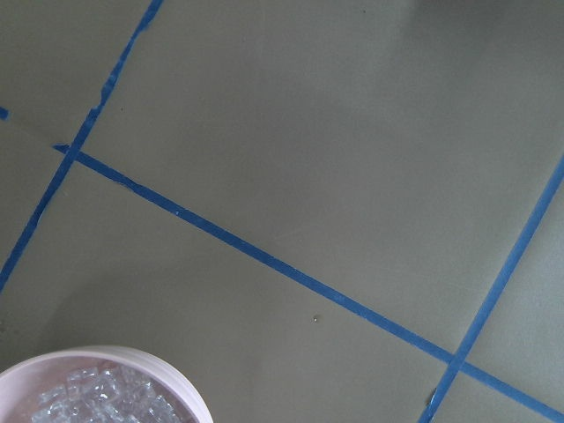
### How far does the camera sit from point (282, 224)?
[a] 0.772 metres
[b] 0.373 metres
[b]

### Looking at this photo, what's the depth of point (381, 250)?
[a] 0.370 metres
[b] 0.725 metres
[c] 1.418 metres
[a]

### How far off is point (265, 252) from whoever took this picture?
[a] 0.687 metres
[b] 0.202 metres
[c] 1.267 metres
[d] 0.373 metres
[d]

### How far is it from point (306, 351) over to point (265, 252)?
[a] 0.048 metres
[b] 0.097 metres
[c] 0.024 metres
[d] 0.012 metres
[b]

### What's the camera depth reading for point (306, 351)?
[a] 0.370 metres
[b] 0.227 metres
[a]

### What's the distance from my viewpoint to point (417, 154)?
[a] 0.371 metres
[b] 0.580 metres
[a]

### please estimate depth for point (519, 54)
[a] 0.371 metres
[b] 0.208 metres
[a]

